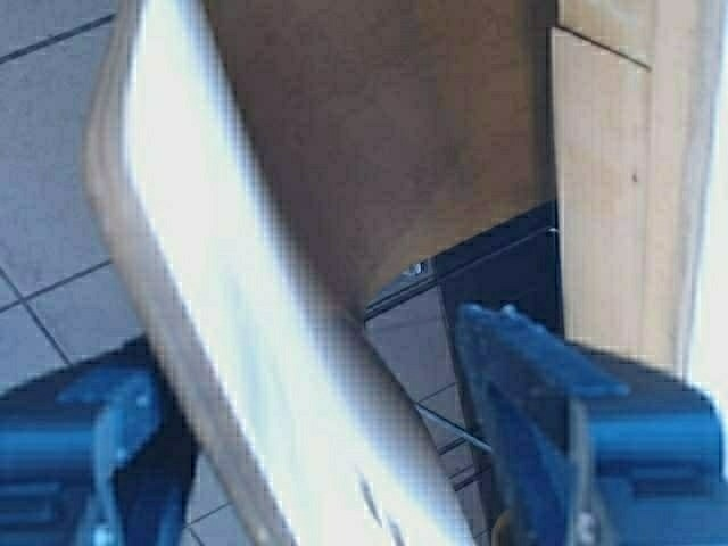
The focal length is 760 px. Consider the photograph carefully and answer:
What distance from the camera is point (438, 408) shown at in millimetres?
1358

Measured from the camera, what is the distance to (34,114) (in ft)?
2.655

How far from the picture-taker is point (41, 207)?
0.869m

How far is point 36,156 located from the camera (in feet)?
2.742

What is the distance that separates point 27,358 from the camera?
3.174 ft

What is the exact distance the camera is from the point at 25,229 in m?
0.875

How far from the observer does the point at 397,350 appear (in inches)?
48.15

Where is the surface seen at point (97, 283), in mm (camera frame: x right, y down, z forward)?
(-339, -15, 960)

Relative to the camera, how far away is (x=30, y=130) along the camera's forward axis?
2.680 ft

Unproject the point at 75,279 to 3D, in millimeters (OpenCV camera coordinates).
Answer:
(-361, -21, 947)

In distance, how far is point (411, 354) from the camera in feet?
4.076
